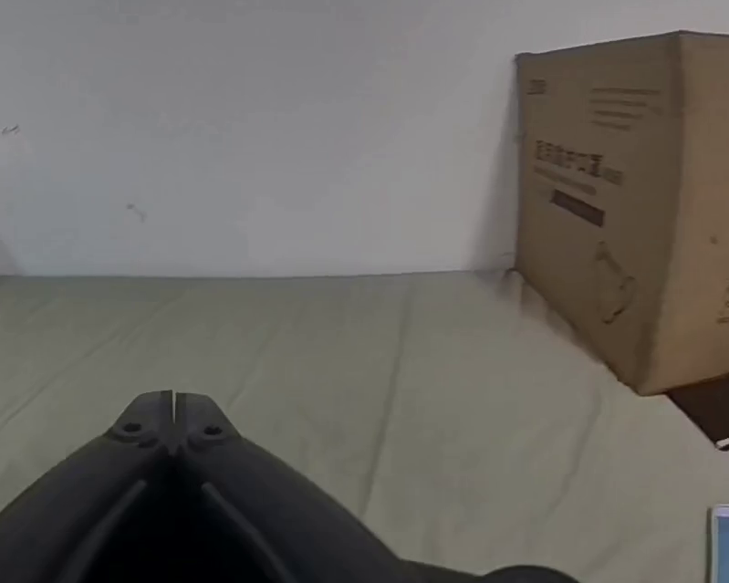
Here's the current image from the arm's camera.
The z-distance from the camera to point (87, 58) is 1004mm.
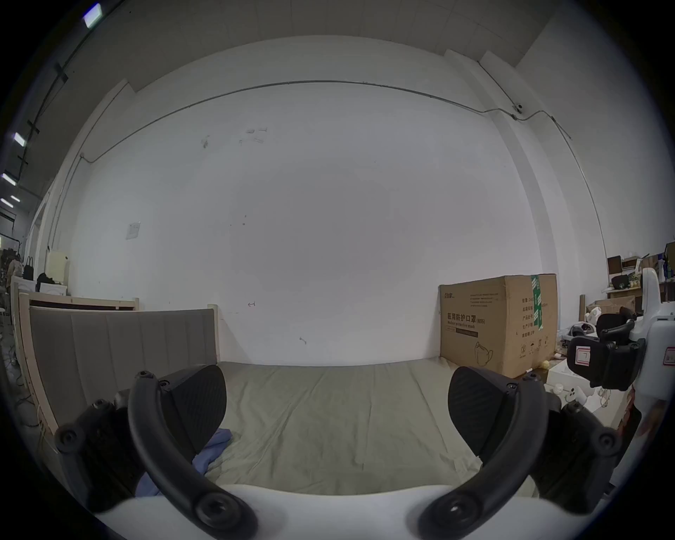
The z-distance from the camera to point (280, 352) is 1166mm.
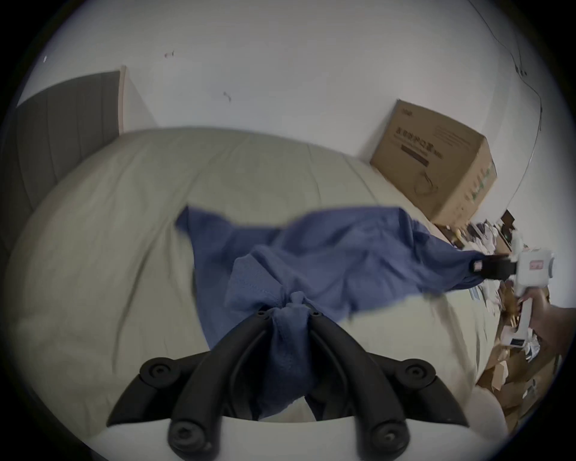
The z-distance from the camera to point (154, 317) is 124mm.
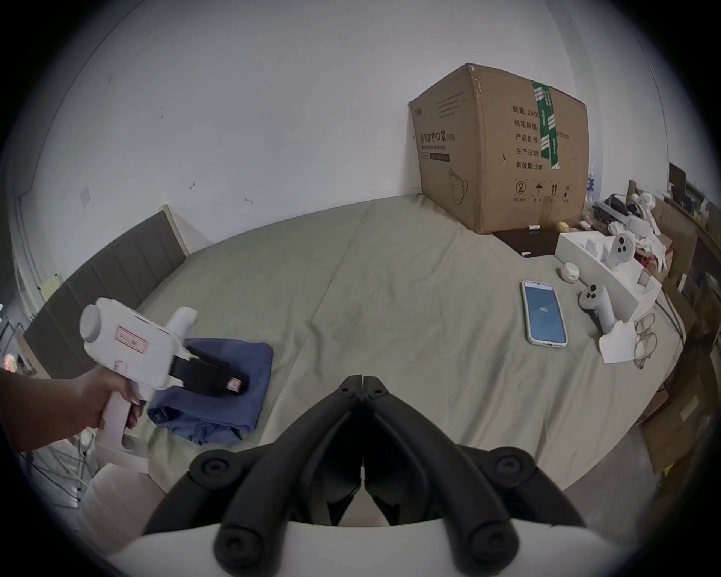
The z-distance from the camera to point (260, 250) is 756mm.
